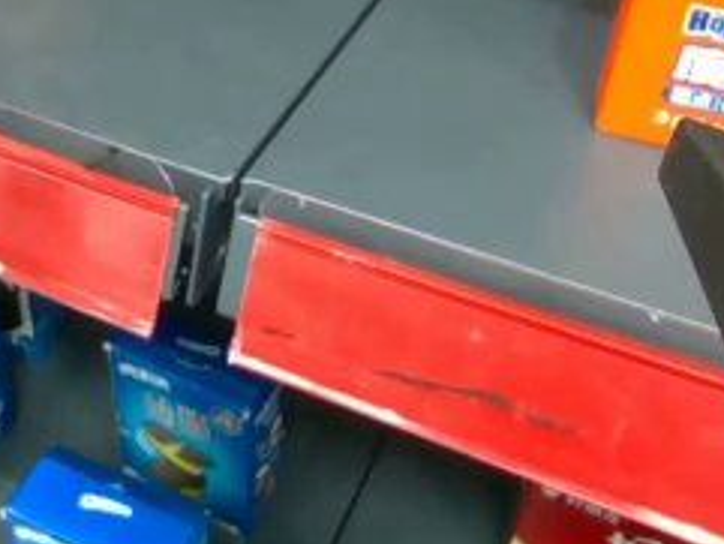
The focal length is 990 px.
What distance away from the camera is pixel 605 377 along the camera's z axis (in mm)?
247

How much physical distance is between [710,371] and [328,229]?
0.317 feet

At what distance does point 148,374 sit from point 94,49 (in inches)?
12.69

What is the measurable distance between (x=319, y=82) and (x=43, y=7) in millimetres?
106

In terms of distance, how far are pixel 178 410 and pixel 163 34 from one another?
0.336 m

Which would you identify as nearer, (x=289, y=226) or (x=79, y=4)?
(x=289, y=226)

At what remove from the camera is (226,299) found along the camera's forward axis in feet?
0.893

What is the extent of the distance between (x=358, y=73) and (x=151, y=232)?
8.8 cm

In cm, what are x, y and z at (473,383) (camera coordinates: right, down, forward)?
(2.7, 2.7, 25.7)

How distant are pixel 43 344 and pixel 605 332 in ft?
1.832

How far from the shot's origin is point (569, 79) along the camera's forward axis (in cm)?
31.8

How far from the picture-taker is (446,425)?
0.263m

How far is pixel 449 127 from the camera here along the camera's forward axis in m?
0.293

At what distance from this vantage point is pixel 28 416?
27.12 inches

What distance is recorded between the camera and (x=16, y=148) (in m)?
0.277

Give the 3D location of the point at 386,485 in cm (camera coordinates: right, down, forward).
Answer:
(1.3, 14.2, 68.7)

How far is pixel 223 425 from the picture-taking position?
23.68 inches

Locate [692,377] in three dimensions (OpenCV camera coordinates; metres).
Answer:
(0.074, 0.023, 0.241)

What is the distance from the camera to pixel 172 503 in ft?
1.765
